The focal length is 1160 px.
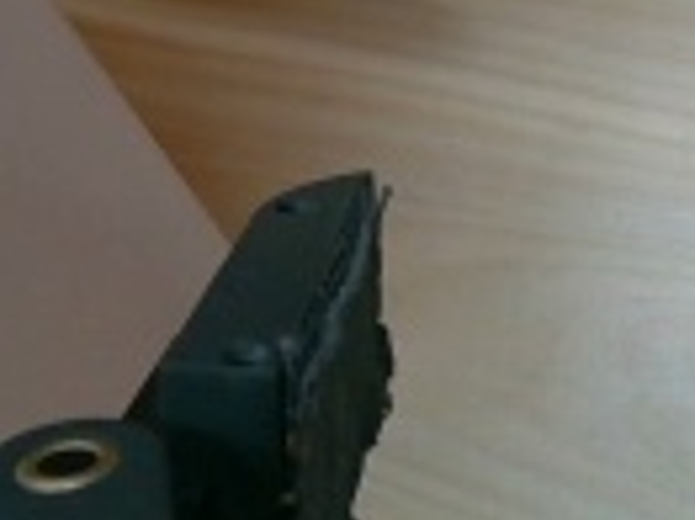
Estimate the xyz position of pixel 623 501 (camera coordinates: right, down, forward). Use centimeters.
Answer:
(4.7, 4.1, 19.2)

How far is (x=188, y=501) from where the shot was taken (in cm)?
7.8

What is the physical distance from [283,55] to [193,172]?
3.3cm

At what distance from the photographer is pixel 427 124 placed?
0.786 ft

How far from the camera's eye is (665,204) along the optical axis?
215mm

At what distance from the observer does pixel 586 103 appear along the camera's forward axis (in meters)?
0.23

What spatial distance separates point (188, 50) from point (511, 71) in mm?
76

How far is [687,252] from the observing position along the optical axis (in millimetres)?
209

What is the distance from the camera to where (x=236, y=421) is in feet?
0.25

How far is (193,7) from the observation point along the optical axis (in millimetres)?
274

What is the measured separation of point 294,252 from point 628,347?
0.13 meters

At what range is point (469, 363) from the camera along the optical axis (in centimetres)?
21.2

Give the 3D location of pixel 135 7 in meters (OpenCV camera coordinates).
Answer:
(-0.049, -0.060, 0.279)

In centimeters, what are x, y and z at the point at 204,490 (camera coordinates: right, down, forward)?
(-0.9, 1.5, 7.8)

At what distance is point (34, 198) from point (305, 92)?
125mm

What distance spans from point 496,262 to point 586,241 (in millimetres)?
18

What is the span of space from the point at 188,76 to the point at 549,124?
0.274ft

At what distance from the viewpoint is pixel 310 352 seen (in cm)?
7.9
